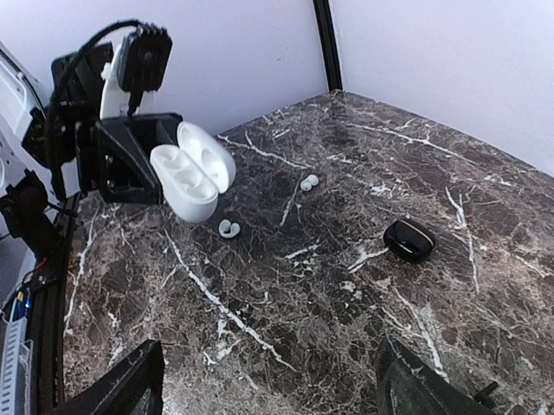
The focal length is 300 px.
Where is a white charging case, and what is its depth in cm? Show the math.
Position in the image: (196, 170)
Opposite edges: (165, 198), (219, 144)
Apparent size = √((219 − 165)² + (198 − 144)²) = 76 px
Actual size ≈ 4.7 cm
Distance from the camera = focal length × actual size ÷ apparent size = 300 × 4.7 ÷ 76 = 18.6 cm
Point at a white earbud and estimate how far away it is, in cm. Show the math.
Position in the image: (229, 229)
Opposite edges: (218, 229), (240, 229)
Apparent size = 240 − 218 = 22 px
Actual size ≈ 2.8 cm
Distance from the camera = focal length × actual size ÷ apparent size = 300 × 2.8 ÷ 22 = 38.2 cm
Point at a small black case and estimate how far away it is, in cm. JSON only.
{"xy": [409, 239], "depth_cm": 27.5}
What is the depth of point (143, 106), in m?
0.235
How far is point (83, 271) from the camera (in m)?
0.379
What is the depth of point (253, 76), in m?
0.677
